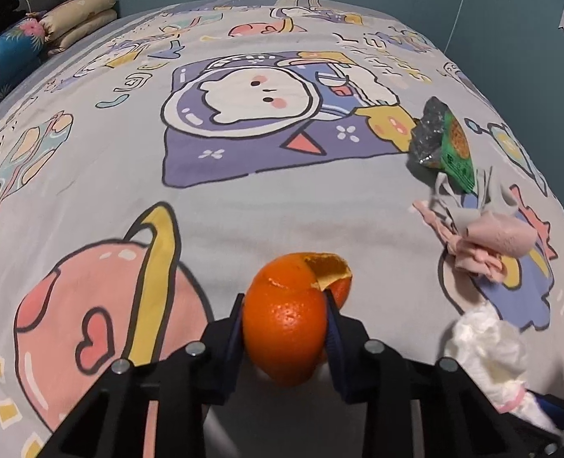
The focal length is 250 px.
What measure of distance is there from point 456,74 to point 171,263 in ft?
2.01

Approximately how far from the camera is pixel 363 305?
124 mm

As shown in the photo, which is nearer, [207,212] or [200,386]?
[200,386]

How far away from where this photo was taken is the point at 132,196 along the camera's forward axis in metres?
0.16

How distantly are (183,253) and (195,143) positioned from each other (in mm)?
101

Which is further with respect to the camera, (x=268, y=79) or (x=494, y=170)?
(x=268, y=79)

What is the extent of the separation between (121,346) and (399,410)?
12.8 cm

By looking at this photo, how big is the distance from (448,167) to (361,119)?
0.10m

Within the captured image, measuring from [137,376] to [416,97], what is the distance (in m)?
0.36

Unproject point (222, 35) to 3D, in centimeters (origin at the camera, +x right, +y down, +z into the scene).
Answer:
(-11.4, -37.6, 37.6)

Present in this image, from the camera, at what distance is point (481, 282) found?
133 millimetres

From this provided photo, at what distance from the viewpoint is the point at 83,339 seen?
0.10 m

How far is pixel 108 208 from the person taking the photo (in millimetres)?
154

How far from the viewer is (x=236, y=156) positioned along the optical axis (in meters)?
0.18

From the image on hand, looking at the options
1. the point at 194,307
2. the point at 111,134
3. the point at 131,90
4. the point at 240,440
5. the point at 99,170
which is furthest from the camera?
the point at 131,90

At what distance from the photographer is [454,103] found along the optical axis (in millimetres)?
272

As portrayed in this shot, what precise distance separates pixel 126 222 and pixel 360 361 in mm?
158

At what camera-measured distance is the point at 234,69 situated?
27.2 cm

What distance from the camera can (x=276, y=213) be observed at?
15.5 cm

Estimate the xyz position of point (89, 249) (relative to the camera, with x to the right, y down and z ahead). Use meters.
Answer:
(-0.130, 0.012, 0.135)

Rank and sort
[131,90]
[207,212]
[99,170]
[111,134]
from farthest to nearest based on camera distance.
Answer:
[131,90]
[111,134]
[99,170]
[207,212]

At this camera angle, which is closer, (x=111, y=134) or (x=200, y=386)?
(x=200, y=386)

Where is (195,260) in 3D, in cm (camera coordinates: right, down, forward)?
(-4.8, 1.7, 13.4)
